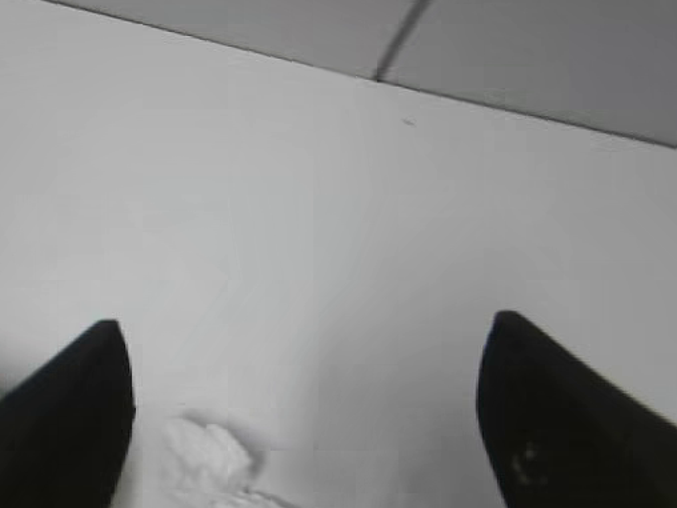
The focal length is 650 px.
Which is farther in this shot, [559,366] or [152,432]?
[152,432]

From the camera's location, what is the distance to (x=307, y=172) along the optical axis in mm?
364

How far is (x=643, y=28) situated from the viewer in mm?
286

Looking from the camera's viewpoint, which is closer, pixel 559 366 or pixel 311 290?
pixel 559 366

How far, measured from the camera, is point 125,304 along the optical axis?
1.140ft

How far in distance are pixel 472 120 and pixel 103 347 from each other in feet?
1.013

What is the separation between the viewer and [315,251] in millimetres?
359

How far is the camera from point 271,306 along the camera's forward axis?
1.162ft

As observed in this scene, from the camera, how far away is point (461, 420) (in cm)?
35.5

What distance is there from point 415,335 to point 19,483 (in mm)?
293

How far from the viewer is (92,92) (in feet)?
1.177

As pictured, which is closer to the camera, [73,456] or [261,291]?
[73,456]

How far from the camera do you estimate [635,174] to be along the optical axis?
1.251 feet

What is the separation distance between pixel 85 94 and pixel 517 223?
25.2 centimetres

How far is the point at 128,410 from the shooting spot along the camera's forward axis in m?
0.119

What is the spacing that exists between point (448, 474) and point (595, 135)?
0.208 metres

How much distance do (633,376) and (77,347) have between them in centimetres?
33.5

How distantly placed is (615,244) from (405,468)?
0.557 feet

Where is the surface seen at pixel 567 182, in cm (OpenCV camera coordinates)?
(13.0, -4.1, 37.7)

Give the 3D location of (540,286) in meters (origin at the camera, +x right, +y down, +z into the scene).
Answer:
(0.112, 0.018, 0.368)

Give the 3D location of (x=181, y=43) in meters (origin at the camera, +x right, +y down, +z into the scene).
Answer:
(-0.089, -0.120, 0.367)
